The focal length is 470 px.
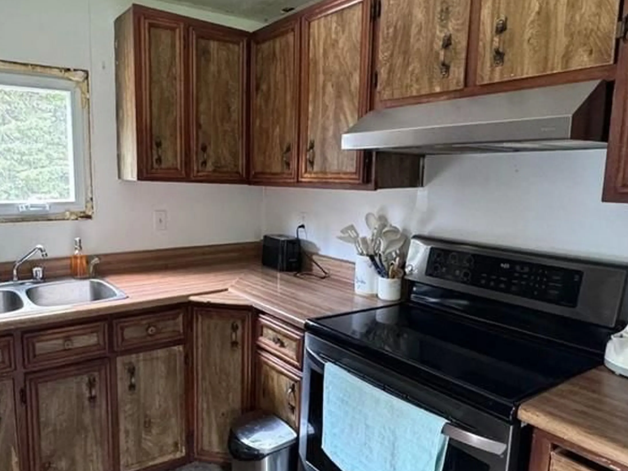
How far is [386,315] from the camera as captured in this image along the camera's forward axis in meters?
1.95

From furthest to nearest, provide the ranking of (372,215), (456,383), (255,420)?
(372,215) → (255,420) → (456,383)

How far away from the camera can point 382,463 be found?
147cm

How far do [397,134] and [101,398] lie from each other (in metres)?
1.59

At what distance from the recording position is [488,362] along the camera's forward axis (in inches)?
59.6

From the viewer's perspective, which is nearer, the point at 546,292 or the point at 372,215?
the point at 546,292

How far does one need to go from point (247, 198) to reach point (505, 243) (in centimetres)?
156

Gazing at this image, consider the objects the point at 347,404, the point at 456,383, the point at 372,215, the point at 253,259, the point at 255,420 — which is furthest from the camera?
the point at 253,259

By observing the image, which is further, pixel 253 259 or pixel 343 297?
pixel 253 259

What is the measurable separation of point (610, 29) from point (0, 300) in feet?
7.95

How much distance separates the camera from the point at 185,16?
2403 mm

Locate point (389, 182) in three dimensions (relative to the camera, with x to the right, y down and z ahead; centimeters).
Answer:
(30, -22, 207)

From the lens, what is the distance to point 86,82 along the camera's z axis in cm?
229

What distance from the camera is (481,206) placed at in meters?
2.01

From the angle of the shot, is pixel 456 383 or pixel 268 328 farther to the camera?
pixel 268 328

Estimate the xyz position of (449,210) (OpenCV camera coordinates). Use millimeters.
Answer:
(554, -104, 2119)

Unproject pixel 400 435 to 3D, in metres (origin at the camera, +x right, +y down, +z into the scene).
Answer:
(0.24, 0.58, 1.42)

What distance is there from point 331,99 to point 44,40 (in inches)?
55.9

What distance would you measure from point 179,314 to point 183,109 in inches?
40.1

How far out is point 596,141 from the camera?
1383mm

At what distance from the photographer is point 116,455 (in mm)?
1982

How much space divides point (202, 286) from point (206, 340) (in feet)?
0.84

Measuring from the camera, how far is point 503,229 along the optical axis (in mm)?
1949
